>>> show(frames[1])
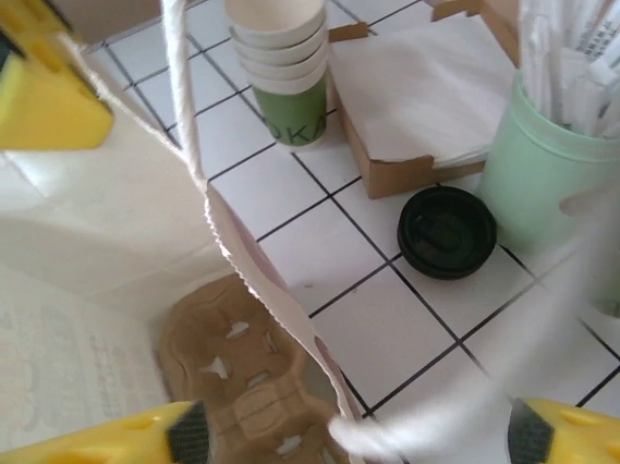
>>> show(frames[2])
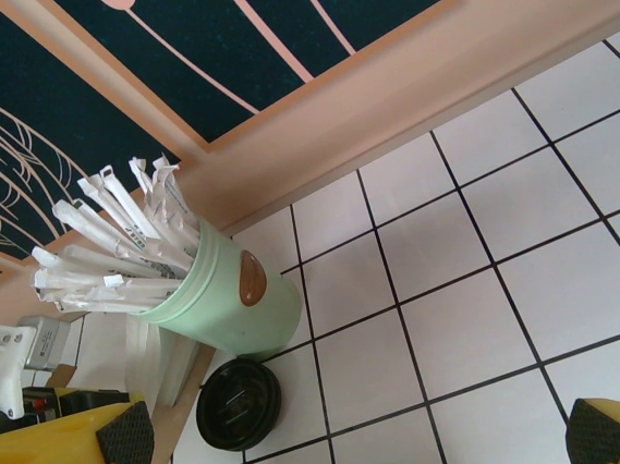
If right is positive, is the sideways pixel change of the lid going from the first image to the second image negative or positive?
Negative.
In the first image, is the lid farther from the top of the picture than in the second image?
No.
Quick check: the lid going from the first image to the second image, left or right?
Left.
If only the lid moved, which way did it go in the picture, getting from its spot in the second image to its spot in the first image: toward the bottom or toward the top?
Toward the top.
